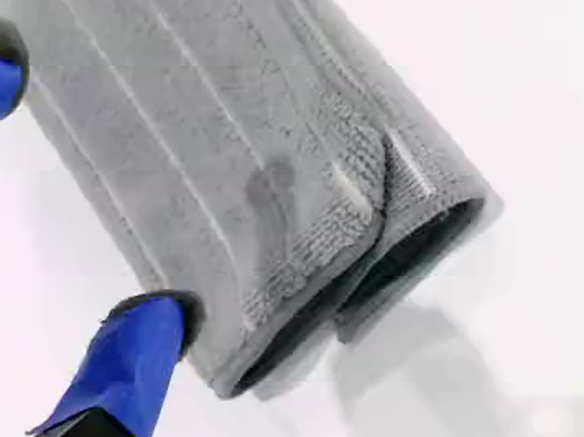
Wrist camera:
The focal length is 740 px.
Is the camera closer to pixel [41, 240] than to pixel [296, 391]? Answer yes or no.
no

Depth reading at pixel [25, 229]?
Close to 31.6 cm.

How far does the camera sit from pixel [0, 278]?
32.4 cm.

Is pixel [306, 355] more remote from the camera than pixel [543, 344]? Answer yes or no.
yes

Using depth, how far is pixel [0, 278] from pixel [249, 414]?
About 13.3 cm.

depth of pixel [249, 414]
I'd say 27.3 cm.

